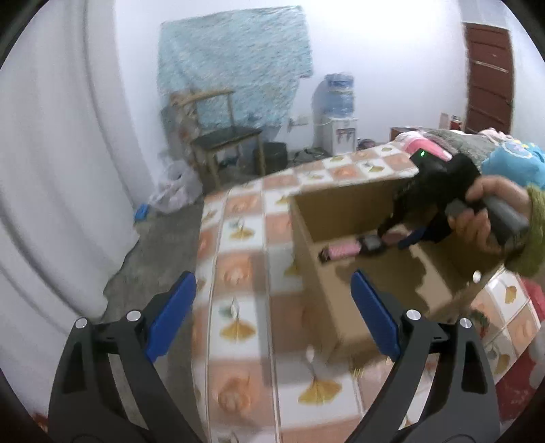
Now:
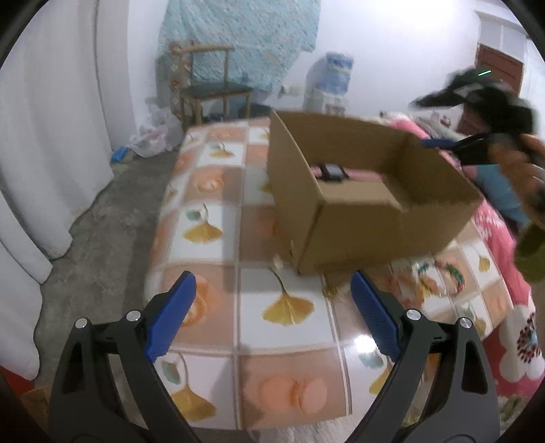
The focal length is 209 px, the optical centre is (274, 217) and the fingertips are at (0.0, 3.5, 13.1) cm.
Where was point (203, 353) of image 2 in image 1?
[252, 433]
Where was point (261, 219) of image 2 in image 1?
[289, 308]
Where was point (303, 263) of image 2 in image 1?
[333, 358]
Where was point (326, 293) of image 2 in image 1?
[353, 374]
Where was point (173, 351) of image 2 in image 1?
[227, 432]
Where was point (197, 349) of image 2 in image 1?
[246, 430]
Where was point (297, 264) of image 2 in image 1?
[327, 358]
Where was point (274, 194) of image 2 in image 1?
[299, 280]
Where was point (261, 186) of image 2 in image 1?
[286, 269]
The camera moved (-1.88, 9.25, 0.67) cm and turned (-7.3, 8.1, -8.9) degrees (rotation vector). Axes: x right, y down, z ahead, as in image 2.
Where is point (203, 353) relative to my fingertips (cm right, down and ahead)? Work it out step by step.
In image 1: (252, 433)
Lens distortion: too large to triangulate
Estimated depth: about 15.5 cm
Right of the camera: about -6.5 cm
Down from the camera: about 12.6 cm
From the fingertips = (right, down, depth) - fingertips = (-6.5, 12.6, 15.5) - (0.0, 3.5, 13.1) = (-6.5, 9.1, 2.4) cm
Between the fingers? no
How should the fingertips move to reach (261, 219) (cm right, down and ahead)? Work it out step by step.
In image 1: (289, 308)
Lens distortion: too large to triangulate
Estimated depth: about 28.5 cm
Right of the camera = (x - centre x) * depth / focal length = (261 - 274) * 28.5 / 209 = -1.8 cm
Down from the camera = (y - centre y) * depth / focal length = (219 - 217) * 28.5 / 209 = 0.3 cm
From the fingertips = (right, down, depth) - fingertips = (-1.8, 0.3, 28.5) - (0.0, 3.5, 13.1) = (-1.8, -3.2, 15.4) cm
Between the fingers? no
